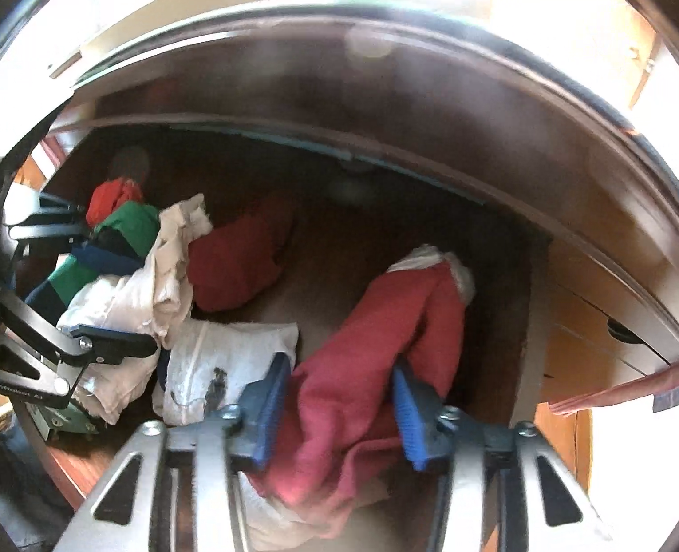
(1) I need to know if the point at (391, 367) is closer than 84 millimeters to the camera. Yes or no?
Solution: no
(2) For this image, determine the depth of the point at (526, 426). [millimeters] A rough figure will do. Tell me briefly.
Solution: The point at (526, 426) sits about 67 millimeters away.
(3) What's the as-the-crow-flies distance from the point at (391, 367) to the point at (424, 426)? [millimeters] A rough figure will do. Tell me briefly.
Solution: About 37 millimeters apart.
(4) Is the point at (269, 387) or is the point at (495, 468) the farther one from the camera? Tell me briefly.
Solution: the point at (269, 387)
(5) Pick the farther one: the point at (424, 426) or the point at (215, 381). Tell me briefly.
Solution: The more distant is the point at (215, 381).
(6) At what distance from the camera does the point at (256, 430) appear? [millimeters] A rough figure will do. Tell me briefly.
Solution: Roughly 71 millimeters.
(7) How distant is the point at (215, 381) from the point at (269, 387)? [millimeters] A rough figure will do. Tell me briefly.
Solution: Best guess: 59 millimeters.
